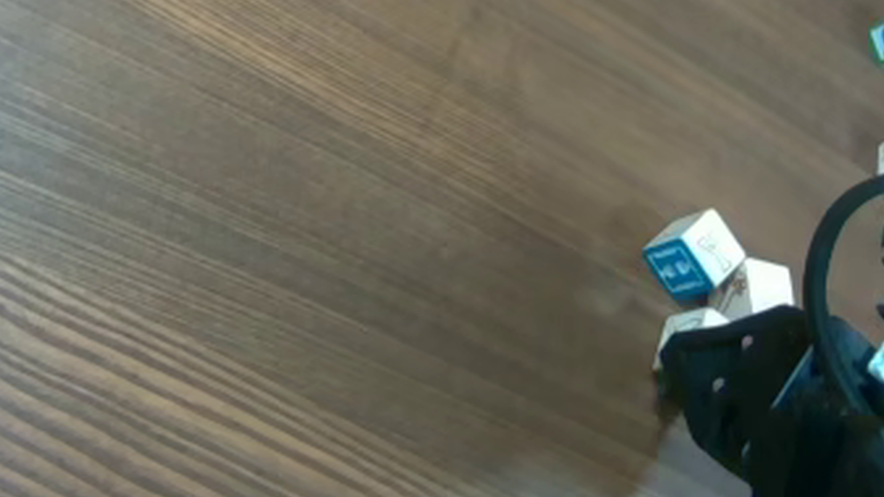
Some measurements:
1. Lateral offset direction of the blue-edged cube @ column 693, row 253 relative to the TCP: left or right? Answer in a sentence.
The blue-edged cube @ column 693, row 253 is positioned to the gripper's right.
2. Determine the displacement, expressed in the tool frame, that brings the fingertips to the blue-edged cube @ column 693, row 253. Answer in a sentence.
You'd move 15.5 cm to the right, 15.7 cm down and 26.7 cm forward.
